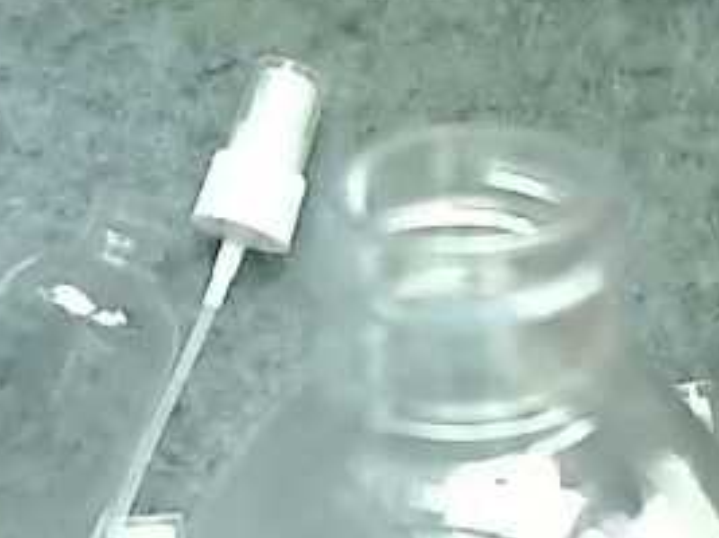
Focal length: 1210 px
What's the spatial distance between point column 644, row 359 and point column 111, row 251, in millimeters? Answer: 129 mm.
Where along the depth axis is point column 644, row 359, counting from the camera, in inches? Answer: 11.3 in.
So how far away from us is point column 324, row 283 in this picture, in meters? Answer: 0.288 m.
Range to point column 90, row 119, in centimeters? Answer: 29.3 cm.
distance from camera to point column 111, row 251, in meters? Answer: 0.290 m.
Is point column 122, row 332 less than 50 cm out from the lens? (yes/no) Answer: Yes.
